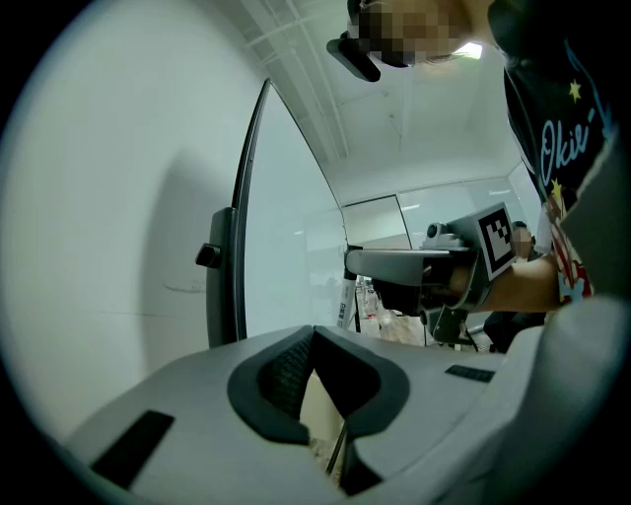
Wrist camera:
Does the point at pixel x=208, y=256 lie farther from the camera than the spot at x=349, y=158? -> no
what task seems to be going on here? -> someone seems to be using hand-held grippers near a glass panel or door.
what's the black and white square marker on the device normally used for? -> tracking position with a camera
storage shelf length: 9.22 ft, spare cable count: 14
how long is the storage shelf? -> 9.22 ft
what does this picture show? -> a fisheye view over a grey gripper with black fingers, with a person in a dark patterned shirt on the right and a glass panel and white wall on the left.
